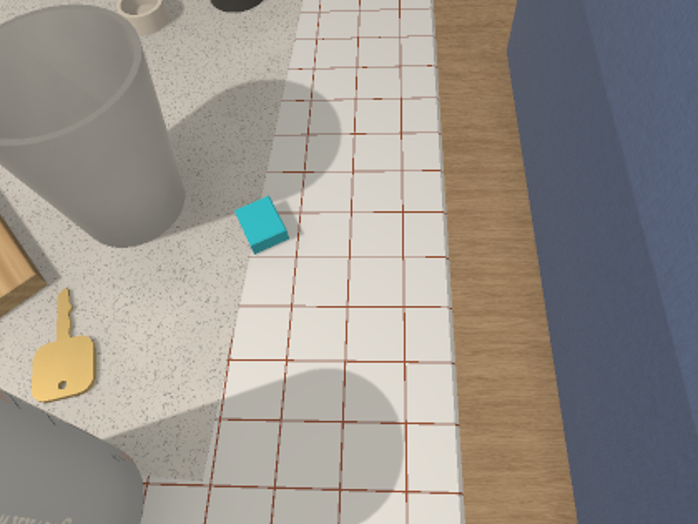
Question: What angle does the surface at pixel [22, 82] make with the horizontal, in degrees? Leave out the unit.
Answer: 83

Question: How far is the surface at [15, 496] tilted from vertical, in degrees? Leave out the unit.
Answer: 0

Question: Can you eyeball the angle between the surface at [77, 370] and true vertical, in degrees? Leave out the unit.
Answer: 90

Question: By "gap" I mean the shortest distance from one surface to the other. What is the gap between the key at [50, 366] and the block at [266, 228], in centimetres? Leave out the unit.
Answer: 8.5

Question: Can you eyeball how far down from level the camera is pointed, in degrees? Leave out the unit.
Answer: 61

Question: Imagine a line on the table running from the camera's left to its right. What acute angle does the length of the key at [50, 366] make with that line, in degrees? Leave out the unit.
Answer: 77

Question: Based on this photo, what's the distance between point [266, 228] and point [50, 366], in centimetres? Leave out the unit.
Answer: 11.7

